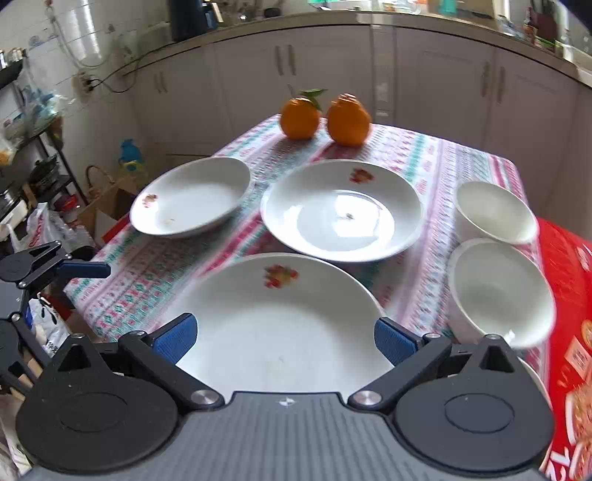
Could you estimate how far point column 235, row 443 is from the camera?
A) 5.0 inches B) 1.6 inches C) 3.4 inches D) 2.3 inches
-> B
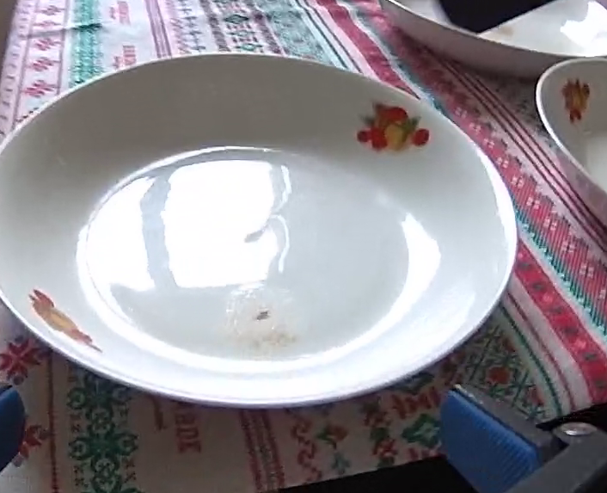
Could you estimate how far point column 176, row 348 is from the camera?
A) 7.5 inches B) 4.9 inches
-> A
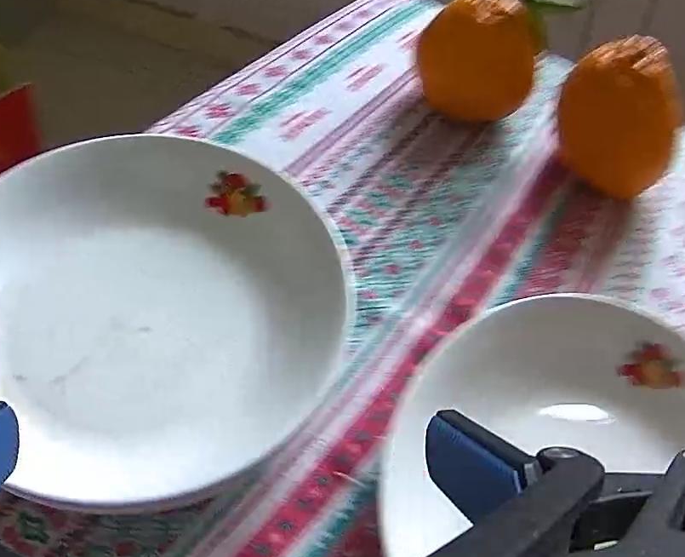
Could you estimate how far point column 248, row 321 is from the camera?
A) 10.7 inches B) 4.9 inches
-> A
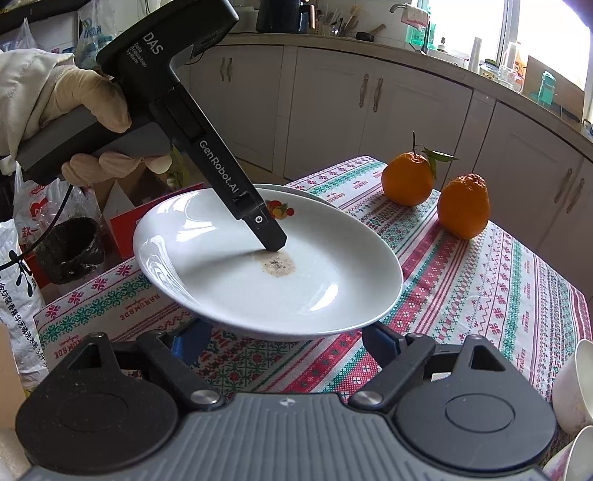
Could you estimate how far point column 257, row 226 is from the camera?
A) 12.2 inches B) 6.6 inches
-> B
